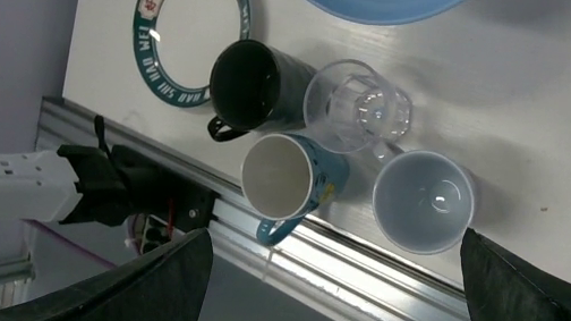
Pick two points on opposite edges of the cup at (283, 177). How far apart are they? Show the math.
Physical span ≈ 8.5 cm
Edge pixels: (255, 143), (312, 212)
Span in the image = √((312 − 255)² + (212 − 143)²) = 89 px
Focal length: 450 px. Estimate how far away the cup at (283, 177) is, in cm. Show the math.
Distance = focal length × physical span ÷ span in the image = 450 × 8.5 ÷ 89 = 43.0 cm
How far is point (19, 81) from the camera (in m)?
0.692
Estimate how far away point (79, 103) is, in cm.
69.8
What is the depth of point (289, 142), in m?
0.416
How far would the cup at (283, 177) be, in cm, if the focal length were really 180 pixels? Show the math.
Distance = focal length × physical span ÷ span in the image = 180 × 8.5 ÷ 89 = 17.2 cm
